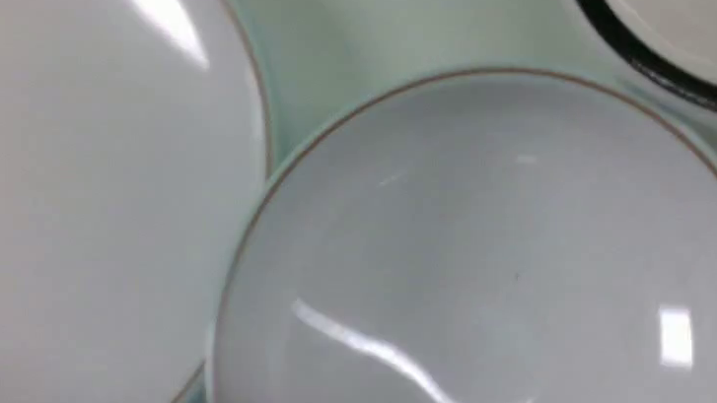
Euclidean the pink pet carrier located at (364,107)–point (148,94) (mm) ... Not found.
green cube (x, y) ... Green cube not found.
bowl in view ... Yes.
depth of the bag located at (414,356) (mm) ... No bag in view.
